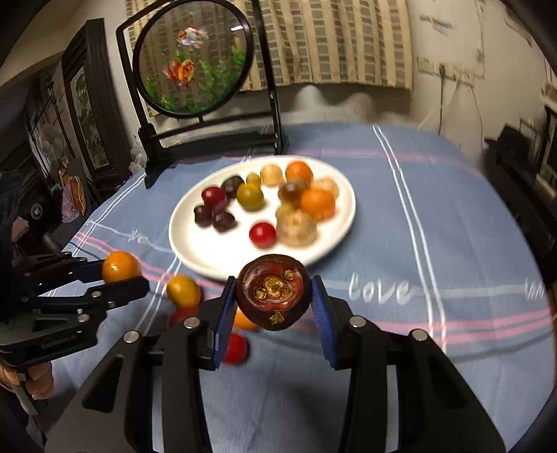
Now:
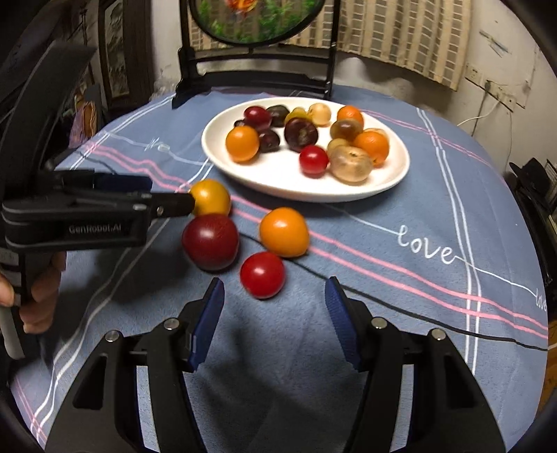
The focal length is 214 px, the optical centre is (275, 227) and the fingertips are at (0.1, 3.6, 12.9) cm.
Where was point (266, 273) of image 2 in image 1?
[234, 350]
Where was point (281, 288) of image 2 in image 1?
[245, 358]
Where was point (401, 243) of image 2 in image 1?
[351, 295]
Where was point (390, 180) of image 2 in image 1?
[339, 231]
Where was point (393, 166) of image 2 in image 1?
[342, 213]
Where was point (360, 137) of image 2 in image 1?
[305, 196]
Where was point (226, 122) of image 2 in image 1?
[187, 208]
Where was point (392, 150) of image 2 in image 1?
[341, 194]
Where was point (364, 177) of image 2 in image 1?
[310, 239]
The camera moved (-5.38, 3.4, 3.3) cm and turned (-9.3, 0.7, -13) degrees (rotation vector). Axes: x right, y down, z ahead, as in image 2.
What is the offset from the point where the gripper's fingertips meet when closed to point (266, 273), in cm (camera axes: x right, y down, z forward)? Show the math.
Same point in image 1: (234, 350)
Lens distortion: too large to triangulate
Depth ~ 13.3 cm
Right of the camera = (x - centre x) * depth / focal length = (266 - 275) * 13.3 / 214 = -0.6 cm
Down from the camera = (y - centre y) * depth / focal length = (273 - 227) * 13.3 / 214 = 2.9 cm
Offset = (right, down, depth) - fingertips = (-0.6, 2.9, 13.3) - (0.1, 3.6, 12.9) = (-0.7, -0.7, 0.4) cm
Between the fingers? maybe
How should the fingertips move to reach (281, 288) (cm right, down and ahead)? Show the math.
Same point in image 1: (245, 358)
Lens distortion: too large to triangulate
Depth ~ 13.9 cm
Right of the camera = (x - centre x) * depth / focal length = (281 - 275) * 13.9 / 214 = 0.4 cm
Down from the camera = (y - centre y) * depth / focal length = (288 - 227) * 13.9 / 214 = 4.0 cm
Offset = (right, down, depth) - fingertips = (0.4, 4.0, 13.9) - (0.1, 3.6, 12.9) = (0.3, 0.4, 1.0) cm
Between the fingers? maybe
